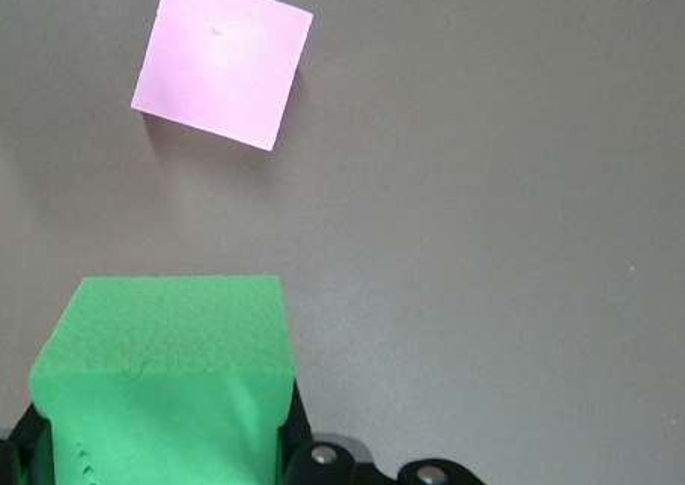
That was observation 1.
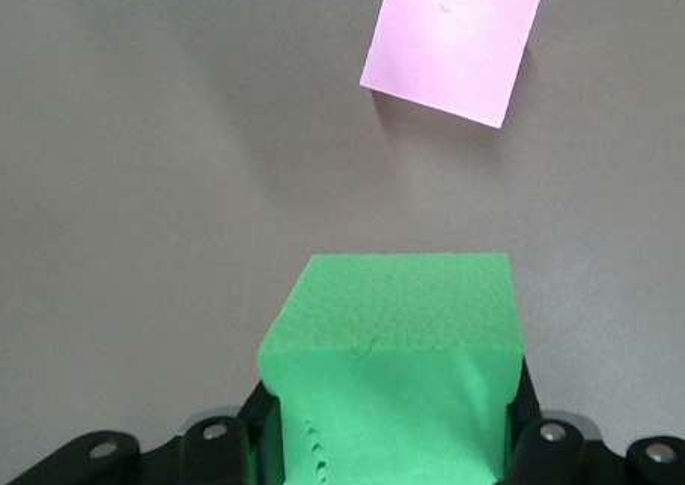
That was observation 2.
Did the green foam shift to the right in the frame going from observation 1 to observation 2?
yes
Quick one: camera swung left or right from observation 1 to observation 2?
left
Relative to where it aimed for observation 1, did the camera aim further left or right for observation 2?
left
